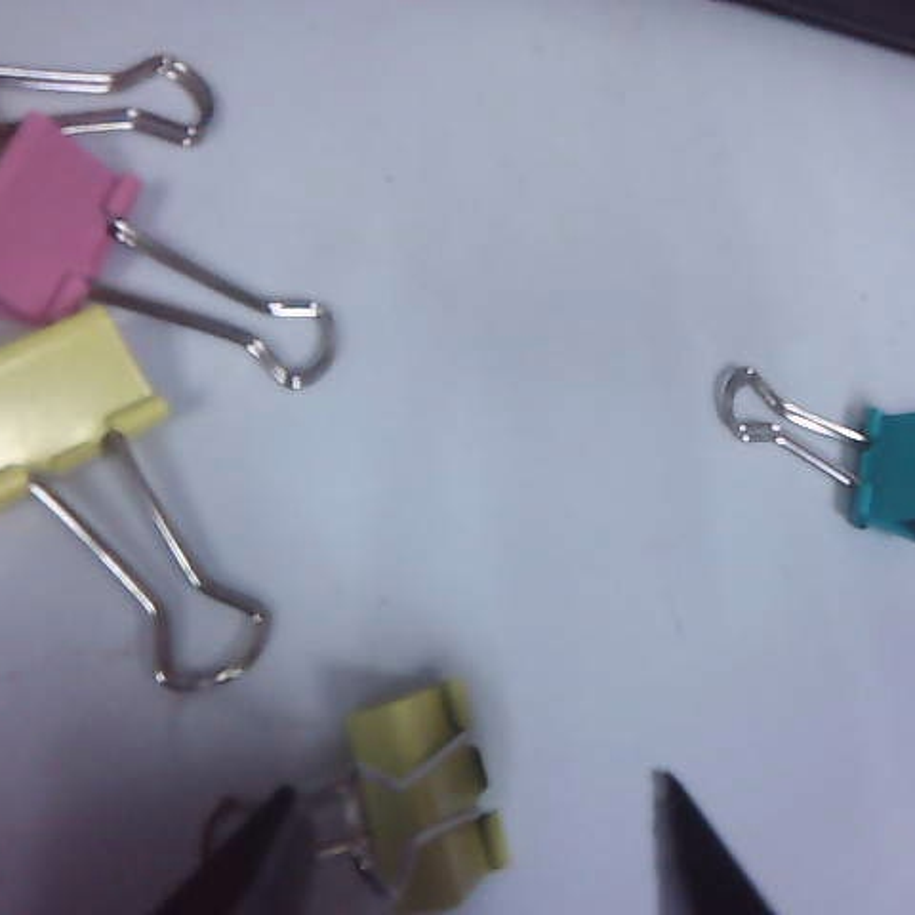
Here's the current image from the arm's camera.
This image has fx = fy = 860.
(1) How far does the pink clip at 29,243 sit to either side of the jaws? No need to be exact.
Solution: 6 cm left to line up with the pink clip at 29,243.
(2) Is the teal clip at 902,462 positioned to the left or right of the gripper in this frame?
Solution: It's right for the teal clip at 902,462.
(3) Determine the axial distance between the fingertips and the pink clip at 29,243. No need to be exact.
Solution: The pink clip at 29,243 is 4 cm ahead.
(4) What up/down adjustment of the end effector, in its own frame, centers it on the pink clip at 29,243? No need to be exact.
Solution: Looks like 5 cm up.
